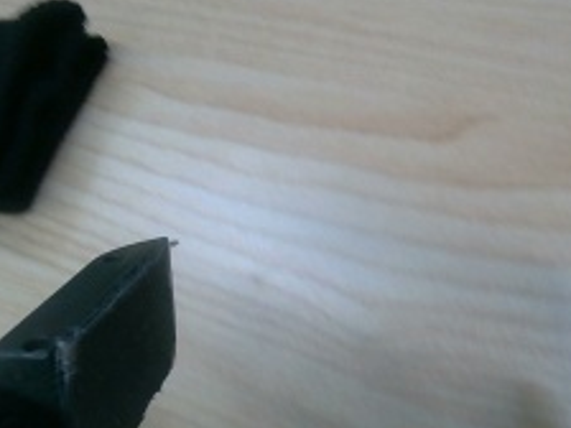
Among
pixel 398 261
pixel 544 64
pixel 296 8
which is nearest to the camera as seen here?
pixel 398 261

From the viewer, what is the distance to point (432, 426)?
0.12m

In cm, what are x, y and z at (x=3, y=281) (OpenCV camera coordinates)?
(-7.8, 1.9, 16.0)

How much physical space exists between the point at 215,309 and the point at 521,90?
0.11 metres

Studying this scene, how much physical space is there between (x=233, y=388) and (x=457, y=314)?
0.183 ft

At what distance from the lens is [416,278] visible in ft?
0.44

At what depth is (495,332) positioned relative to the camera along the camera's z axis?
4.85 inches

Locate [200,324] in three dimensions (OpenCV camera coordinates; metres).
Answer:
(-0.021, 0.028, 0.140)

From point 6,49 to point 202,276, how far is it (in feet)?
0.35

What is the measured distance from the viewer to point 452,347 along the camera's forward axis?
0.405ft

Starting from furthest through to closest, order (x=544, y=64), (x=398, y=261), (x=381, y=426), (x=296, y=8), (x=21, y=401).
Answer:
(x=296, y=8) > (x=544, y=64) > (x=398, y=261) > (x=381, y=426) > (x=21, y=401)

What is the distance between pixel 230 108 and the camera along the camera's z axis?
0.589 ft

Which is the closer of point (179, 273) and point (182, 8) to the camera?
point (179, 273)

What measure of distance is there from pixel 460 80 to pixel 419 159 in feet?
0.11

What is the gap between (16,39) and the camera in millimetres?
184

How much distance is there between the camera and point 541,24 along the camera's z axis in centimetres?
17.5

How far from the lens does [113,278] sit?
83 millimetres

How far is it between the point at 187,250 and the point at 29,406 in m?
0.09

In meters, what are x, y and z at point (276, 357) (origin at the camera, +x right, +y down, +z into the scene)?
(-0.002, 0.035, 0.131)

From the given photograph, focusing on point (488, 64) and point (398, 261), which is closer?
point (398, 261)

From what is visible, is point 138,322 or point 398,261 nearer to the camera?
point 138,322

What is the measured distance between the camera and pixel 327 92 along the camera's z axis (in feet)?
0.57

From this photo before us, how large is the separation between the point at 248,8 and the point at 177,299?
11.5 cm
